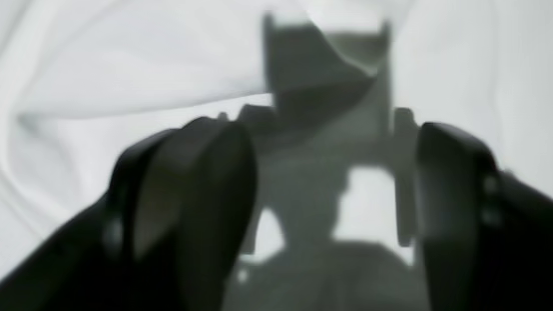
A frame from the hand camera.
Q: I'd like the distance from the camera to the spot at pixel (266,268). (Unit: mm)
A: About 164 mm.
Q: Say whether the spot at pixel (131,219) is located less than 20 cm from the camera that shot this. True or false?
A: True.
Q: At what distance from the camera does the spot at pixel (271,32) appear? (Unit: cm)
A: About 16.4 cm.
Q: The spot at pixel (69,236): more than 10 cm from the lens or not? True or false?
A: False.
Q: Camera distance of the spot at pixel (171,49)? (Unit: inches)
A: About 6.4 in.
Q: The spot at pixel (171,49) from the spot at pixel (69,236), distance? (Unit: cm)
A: About 8.9 cm.
